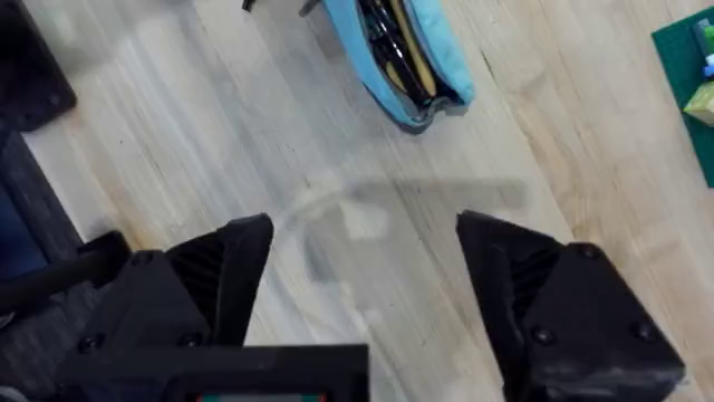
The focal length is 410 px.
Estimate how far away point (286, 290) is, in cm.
42.2
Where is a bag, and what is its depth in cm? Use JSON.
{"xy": [397, 39], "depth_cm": 35.5}
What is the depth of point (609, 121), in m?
0.394
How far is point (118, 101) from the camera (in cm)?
41.1
